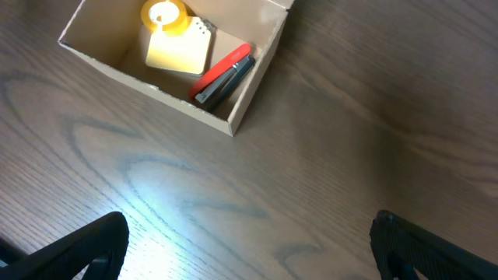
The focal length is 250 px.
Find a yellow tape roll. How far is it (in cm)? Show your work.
Pixel: (165, 18)
Opposite edges: (141, 17), (188, 17)
Size in the image = 188 - 141 = 47 px
Actual size ≈ 6.0 cm
Distance from the camera = focal length · actual size / size in the image = 250 · 6.0 / 47 = 31.9 cm
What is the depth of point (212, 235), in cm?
32.4
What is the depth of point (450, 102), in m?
0.354
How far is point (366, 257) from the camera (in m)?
0.326
